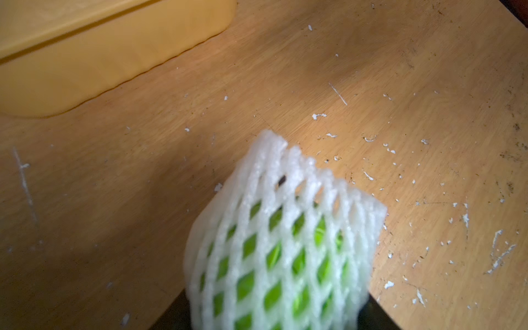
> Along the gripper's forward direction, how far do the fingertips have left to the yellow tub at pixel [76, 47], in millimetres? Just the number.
64
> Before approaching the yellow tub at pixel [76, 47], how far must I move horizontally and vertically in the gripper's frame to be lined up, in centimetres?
left: 11.4, then up: 9.8
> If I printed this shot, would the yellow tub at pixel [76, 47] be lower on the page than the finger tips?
no
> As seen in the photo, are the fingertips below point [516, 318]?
no
